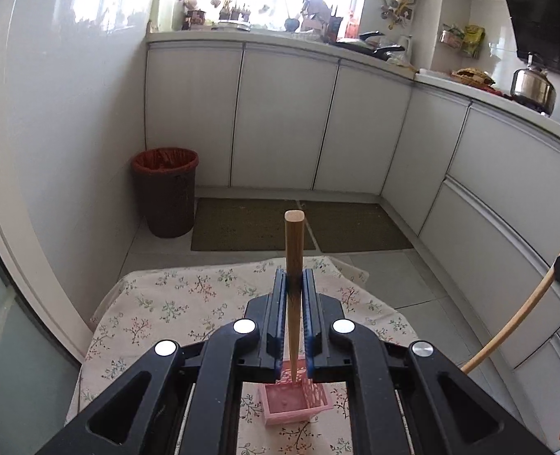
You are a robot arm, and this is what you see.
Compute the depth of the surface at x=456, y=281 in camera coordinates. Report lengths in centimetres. approximately 79.8 cm
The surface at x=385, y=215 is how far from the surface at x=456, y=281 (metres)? approximately 0.614 m
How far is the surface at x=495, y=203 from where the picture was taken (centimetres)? approximately 61.8 cm
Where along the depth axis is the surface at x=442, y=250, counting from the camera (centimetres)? approximately 88.6 cm
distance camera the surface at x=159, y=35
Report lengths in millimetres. approximately 690 mm
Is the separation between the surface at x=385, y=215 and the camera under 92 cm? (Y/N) N
